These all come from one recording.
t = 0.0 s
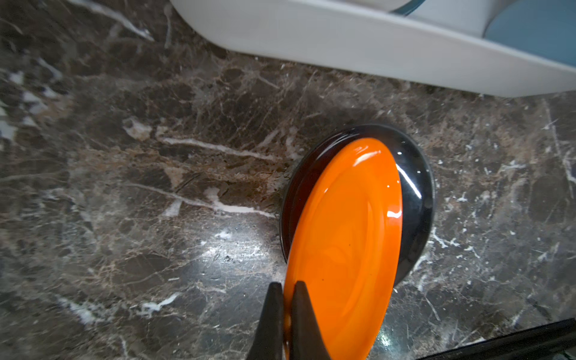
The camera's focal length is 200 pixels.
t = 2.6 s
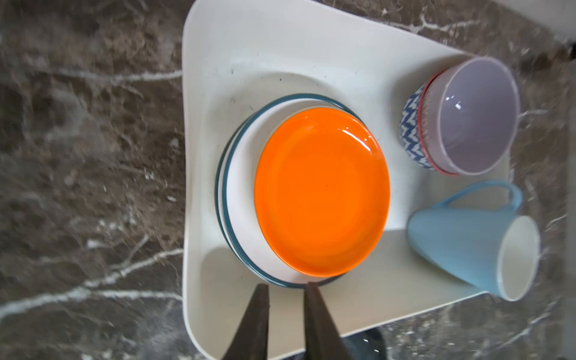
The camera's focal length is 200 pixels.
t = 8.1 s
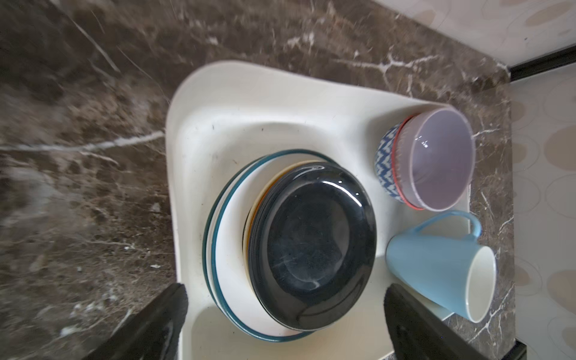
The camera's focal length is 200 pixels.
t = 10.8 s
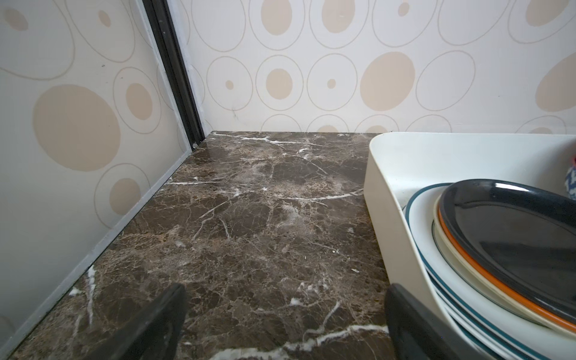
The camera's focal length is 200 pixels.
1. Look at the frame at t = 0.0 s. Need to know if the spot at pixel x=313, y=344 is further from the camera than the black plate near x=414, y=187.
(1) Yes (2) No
2
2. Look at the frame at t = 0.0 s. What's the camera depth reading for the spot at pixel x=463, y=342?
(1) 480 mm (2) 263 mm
2
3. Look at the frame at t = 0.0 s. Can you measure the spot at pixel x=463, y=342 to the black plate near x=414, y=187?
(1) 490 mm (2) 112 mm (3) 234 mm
3
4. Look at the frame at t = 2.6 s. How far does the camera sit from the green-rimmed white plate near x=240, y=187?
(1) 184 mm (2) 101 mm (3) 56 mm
1
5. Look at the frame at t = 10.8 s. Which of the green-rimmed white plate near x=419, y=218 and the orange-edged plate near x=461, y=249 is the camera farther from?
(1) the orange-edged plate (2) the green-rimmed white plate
2
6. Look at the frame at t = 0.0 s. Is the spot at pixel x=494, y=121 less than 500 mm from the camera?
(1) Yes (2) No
1
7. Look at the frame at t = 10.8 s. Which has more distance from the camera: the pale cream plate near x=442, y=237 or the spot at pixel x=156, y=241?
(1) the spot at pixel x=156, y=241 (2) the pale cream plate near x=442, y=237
1
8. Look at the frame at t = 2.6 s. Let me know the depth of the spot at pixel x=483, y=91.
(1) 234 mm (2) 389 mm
1
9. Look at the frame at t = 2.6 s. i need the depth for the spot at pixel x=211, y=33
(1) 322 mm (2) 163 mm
2
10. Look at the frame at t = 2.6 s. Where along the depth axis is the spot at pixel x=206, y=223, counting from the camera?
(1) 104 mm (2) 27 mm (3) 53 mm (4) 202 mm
4
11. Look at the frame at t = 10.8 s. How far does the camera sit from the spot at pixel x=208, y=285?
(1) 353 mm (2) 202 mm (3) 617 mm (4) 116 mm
2
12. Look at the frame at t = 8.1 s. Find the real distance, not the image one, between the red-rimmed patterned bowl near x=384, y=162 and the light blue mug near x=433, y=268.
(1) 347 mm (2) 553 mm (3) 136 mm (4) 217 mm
3
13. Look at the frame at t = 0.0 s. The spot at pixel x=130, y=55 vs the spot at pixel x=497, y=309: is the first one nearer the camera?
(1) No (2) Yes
2
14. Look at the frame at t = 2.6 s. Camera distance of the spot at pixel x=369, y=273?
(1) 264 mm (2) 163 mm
1
